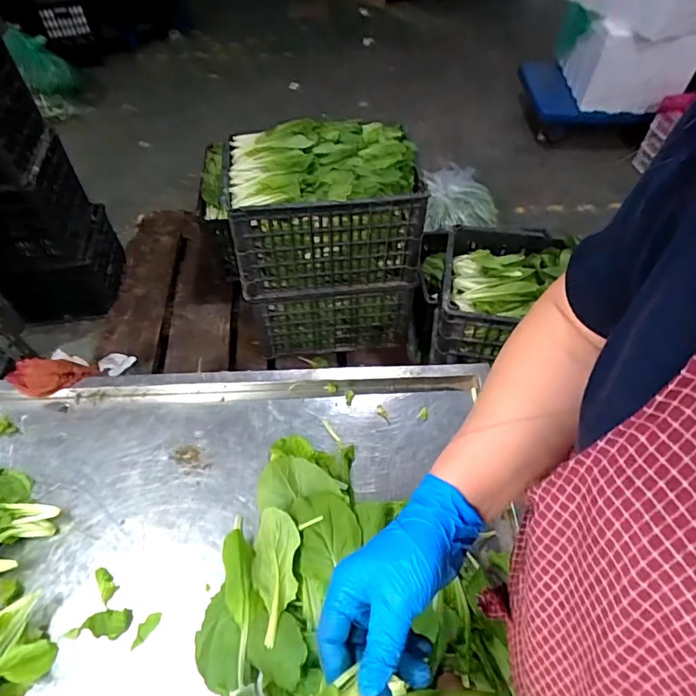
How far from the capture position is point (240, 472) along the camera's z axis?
567 millimetres

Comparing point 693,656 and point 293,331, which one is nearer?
point 693,656

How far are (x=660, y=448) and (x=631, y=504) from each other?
0.098 ft

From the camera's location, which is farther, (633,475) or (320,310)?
(320,310)

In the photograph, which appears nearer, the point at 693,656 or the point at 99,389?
the point at 693,656

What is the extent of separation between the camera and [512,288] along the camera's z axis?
3.702ft

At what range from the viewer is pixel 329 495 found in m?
0.517

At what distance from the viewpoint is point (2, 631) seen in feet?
1.418

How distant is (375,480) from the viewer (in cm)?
56.4

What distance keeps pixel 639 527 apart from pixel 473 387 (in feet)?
1.362

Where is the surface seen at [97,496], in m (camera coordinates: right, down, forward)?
(-0.291, 0.173, 0.554)

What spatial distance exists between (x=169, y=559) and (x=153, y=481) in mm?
95

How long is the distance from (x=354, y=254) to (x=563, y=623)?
3.281ft

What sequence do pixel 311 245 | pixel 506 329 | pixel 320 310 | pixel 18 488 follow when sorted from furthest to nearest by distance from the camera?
pixel 320 310
pixel 311 245
pixel 506 329
pixel 18 488

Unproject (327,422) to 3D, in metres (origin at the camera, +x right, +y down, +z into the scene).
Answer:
(-0.026, 0.095, 0.607)

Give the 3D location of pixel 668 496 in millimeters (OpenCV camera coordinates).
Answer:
(140, 65, 209)

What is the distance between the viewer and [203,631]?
466mm

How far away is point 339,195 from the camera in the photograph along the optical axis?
106.2cm

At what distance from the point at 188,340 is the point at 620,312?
138.0cm

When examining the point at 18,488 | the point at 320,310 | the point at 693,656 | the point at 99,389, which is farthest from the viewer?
the point at 320,310

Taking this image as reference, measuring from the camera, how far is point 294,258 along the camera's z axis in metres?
1.184

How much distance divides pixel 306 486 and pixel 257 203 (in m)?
0.730

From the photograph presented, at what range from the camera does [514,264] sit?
1.181 meters
